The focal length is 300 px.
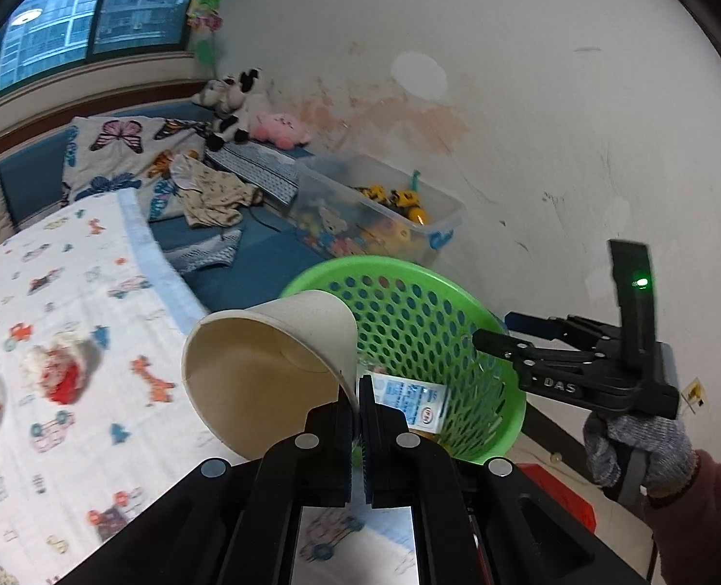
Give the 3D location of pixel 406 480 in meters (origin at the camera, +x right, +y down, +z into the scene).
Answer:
(0.013, 0.049, 0.067)

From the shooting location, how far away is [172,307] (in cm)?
24.1

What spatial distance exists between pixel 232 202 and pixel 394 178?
0.551 metres

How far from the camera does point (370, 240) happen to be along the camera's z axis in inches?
29.41

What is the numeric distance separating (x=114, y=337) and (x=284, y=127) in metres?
1.038

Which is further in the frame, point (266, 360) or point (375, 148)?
point (375, 148)

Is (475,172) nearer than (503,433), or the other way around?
(503,433)

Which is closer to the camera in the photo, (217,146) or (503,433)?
(503,433)

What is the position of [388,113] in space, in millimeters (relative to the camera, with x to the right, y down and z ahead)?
(97, -590, 857)

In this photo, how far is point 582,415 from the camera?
0.839 metres

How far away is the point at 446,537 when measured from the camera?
1.66 inches

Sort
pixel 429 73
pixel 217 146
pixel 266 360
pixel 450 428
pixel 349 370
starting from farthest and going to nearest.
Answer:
pixel 217 146, pixel 429 73, pixel 450 428, pixel 266 360, pixel 349 370

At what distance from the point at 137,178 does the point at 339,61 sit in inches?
32.63

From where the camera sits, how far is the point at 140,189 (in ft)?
2.540

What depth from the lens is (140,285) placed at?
24.7 cm

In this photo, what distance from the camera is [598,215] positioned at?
0.610m

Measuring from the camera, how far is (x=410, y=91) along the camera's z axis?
77.8 cm

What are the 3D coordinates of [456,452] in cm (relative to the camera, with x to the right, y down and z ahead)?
(10.8, 17.5, 28.4)

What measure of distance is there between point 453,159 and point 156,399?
907mm

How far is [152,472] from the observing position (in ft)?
0.444

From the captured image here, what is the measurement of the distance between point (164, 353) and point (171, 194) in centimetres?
88.5

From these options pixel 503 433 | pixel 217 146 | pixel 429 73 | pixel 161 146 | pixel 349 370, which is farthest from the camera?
pixel 217 146

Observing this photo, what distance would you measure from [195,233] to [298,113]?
649 millimetres
